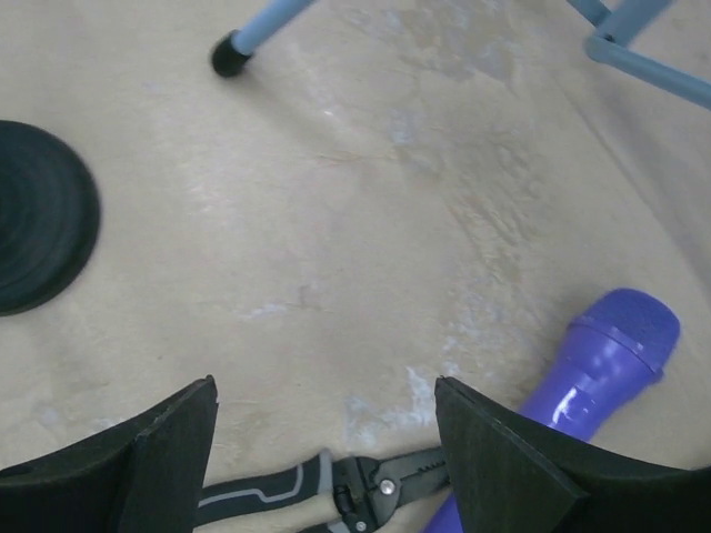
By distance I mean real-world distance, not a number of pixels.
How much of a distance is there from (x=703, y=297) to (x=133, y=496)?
330 mm

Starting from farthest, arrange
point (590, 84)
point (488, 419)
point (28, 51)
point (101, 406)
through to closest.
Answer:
point (590, 84)
point (28, 51)
point (101, 406)
point (488, 419)

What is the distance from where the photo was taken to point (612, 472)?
0.066 metres

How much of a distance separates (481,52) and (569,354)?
0.192 metres

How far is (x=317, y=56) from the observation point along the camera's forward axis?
298 mm

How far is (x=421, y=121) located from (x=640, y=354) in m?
0.174

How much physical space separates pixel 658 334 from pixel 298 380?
18.4cm

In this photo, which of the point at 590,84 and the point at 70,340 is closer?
the point at 70,340

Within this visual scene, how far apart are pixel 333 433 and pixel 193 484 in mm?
153

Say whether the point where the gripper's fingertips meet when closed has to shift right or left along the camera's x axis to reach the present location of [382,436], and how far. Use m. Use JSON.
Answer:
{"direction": "right", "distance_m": 0.024}

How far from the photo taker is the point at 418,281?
0.921 feet

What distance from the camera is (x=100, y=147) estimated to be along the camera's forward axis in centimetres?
27.4

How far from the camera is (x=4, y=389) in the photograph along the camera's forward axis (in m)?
0.248

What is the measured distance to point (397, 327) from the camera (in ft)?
0.903

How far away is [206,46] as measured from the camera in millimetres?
291

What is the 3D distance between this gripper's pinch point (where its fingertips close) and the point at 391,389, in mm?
131

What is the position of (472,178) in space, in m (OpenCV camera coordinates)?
(0.070, -0.053, 0.295)

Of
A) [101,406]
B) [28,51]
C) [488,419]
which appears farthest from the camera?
[28,51]

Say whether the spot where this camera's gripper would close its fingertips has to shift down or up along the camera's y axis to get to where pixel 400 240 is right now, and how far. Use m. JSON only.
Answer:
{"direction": "up", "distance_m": 0.053}

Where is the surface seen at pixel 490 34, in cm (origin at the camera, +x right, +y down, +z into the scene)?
(8.6, -14.8, 31.2)

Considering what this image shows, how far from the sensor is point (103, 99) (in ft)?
0.917

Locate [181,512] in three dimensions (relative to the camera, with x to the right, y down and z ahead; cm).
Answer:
(-3.9, 5.6, 10.6)

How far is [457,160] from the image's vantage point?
0.295 meters

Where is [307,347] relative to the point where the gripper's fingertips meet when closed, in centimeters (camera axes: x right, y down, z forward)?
(-1.8, 0.7, 12.3)

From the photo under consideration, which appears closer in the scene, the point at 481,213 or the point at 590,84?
the point at 481,213

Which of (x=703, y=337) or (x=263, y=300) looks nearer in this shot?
(x=263, y=300)

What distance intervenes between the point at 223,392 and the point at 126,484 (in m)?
0.188
